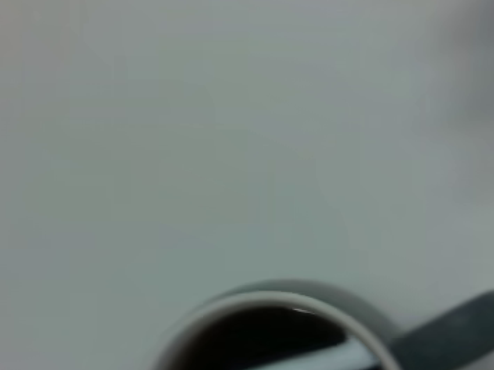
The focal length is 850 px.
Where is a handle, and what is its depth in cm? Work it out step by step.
Location: (457, 338)
Edge pixels: (447, 313), (472, 361)
Span in the image = sqrt((472 - 447)^2 + (361 - 313)^2) = 54 px
Actual span ≈ 1.5 cm
Distance = focal length * actual span / span in the image = 850 * 1.5 / 54 = 23.6 cm
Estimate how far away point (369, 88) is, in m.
0.323
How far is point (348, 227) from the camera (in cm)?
31.8
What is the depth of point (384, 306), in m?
0.310
